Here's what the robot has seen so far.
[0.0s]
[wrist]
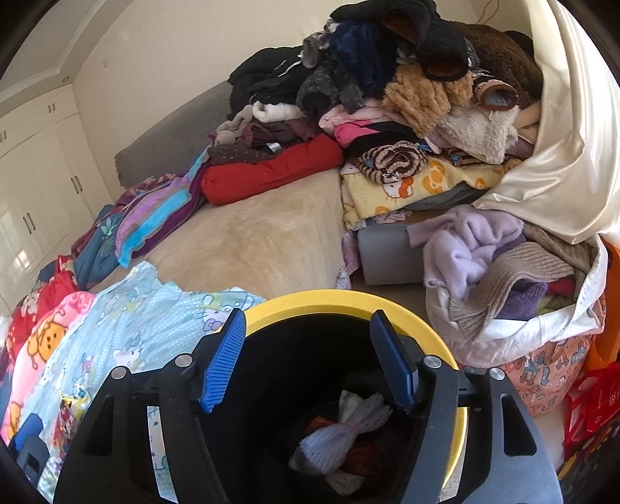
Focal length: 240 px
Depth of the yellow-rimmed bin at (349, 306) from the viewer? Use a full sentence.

Looking through the camera, the yellow-rimmed bin at (349, 306) is about 24.2 cm away.

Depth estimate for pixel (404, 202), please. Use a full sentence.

Measured from the camera, pixel (404, 202) is 66.5 cm away.

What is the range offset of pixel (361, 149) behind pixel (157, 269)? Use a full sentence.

Along the optical axis, pixel (361, 149) is offset behind pixel (157, 269) by 14.2 cm.

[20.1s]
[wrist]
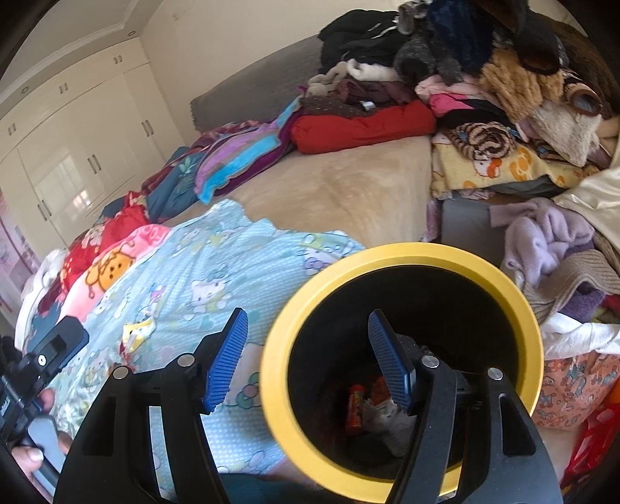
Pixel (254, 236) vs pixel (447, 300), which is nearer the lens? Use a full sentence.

Between pixel (254, 236) and pixel (447, 300), the one more in the foreground is pixel (447, 300).

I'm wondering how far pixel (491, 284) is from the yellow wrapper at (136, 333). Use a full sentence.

The 3D distance between the yellow wrapper at (136, 333) and pixel (491, 284) comes to 53.1 cm.

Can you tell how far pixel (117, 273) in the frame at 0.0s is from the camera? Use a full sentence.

Measured from the camera, pixel (117, 273) in the frame at 0.0s is 66.3 cm away.

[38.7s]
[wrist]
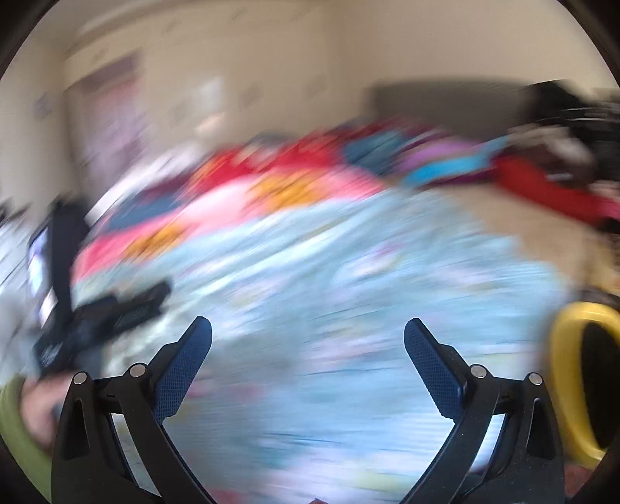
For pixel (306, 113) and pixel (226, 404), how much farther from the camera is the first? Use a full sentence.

The depth of pixel (306, 113) minus the depth of pixel (226, 404) comes out to 234.7 cm.

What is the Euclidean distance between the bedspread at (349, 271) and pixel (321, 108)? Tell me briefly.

Straight-line distance, the bedspread at (349, 271) to pixel (321, 108): 289.5 cm.

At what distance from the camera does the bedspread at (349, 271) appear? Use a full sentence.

The bedspread at (349, 271) is at a depth of 37.2 cm.

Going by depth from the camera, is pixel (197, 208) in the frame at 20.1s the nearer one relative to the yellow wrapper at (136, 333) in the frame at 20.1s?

no

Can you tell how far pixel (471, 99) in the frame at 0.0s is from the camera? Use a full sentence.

Pixel (471, 99) in the frame at 0.0s lies at roughly 42.2 cm from the camera.

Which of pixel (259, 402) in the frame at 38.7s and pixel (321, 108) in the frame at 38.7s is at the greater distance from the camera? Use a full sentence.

Of the pair pixel (259, 402) in the frame at 38.7s and pixel (321, 108) in the frame at 38.7s, the one farther out is pixel (321, 108) in the frame at 38.7s.

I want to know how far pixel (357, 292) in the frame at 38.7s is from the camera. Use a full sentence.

Seen from the camera, pixel (357, 292) in the frame at 38.7s lies at a depth of 33.0 cm.

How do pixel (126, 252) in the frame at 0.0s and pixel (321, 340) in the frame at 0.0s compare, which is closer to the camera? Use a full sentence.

Of pixel (126, 252) in the frame at 0.0s and pixel (321, 340) in the frame at 0.0s, the shallower in depth is pixel (321, 340) in the frame at 0.0s.

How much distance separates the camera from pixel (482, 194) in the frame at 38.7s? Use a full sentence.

The distance from the camera to pixel (482, 194) in the frame at 38.7s is 62.5 cm.

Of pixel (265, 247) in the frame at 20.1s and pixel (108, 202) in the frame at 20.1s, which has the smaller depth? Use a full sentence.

Of pixel (265, 247) in the frame at 20.1s and pixel (108, 202) in the frame at 20.1s, nearest the camera position is pixel (265, 247) in the frame at 20.1s.

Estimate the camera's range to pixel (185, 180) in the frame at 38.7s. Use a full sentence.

Pixel (185, 180) in the frame at 38.7s is at a depth of 87.9 cm.

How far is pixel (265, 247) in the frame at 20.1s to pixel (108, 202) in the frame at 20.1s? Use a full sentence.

The segment joining pixel (265, 247) in the frame at 20.1s and pixel (108, 202) in the frame at 20.1s has a length of 275.9 cm.

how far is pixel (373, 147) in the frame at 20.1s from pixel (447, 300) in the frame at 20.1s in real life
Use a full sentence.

The direct distance between pixel (447, 300) in the frame at 20.1s and pixel (373, 147) in the frame at 20.1s works out to 56.1 cm.

